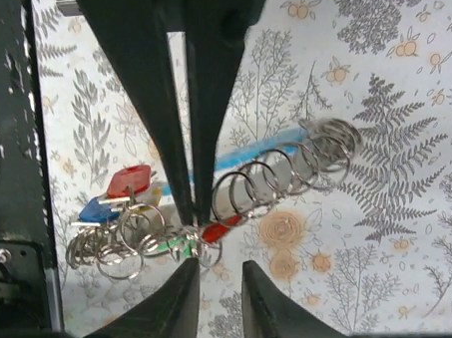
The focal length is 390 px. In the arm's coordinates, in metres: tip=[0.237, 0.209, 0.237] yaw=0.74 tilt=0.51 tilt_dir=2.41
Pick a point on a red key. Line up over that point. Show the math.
Red key: at (215, 231)
Going straight down, the gripper lands at: (236, 152)
Error right in the picture ≈ -0.004 m
Error up in the picture ≈ 0.005 m (as if seen from straight overhead; perspective puts the point's pixel below the landing spot)
Picture right, in the arm's axes = (cos(yaw), sin(yaw)) = (cos(0.74), sin(0.74)) = (0.738, 0.674)
Picture up, in the arm's axes = (-sin(yaw), cos(yaw)) = (-0.674, 0.738)
Move = error right * picture right + error up * picture up = -0.004 * (0.738, 0.674) + 0.005 * (-0.674, 0.738) = (-0.006, 0.001) m
New position = tip + move = (0.237, 0.209) + (-0.006, 0.001) = (0.231, 0.210) m
Distance to move = sqrt((-0.006)^2 + 0.001^2) = 0.006 m
Lined up already (within 0.02 m)? 0.006 < 0.02, so yes
